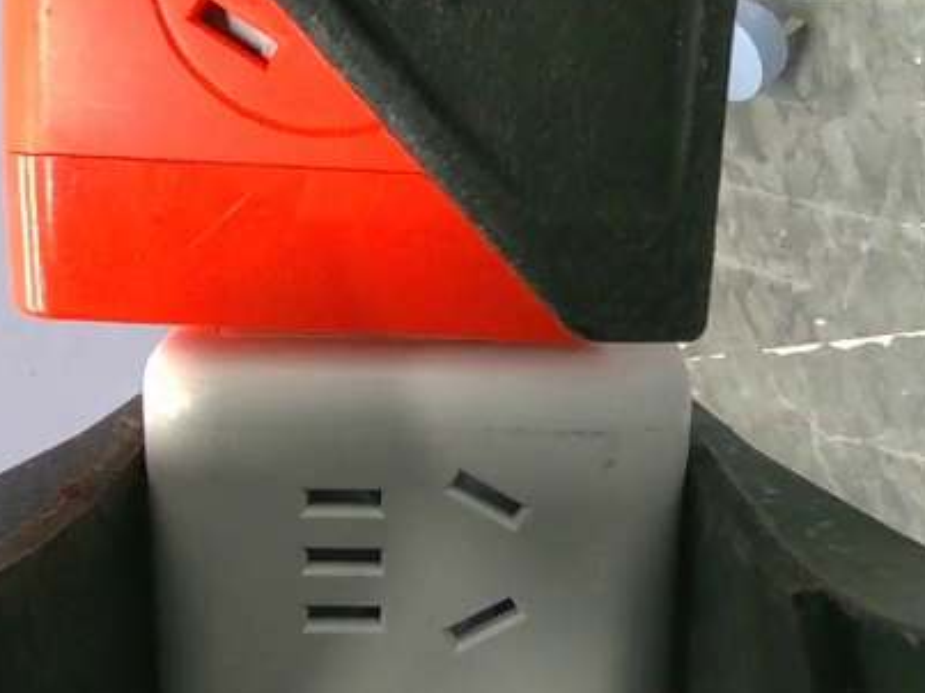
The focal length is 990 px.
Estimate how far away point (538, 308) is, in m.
0.098
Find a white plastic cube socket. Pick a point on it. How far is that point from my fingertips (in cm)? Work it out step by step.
Where the fingertips would meet: pixel (436, 389), depth ≈ 14.9 cm
White plastic cube socket: pixel (416, 494), depth ≈ 10.0 cm
Forward = object depth - fingertip depth = 10.0 - 14.9 = -4.9 cm
Right of the fingertips ≈ 0.0 cm
Down from the fingertips ≈ 0.5 cm
Straight-line distance = √(forward² + right² + down²) = √((-4.9)² + 0.0² + 0.5²) = 4.9 cm
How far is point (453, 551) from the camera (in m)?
0.101
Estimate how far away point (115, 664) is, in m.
0.101
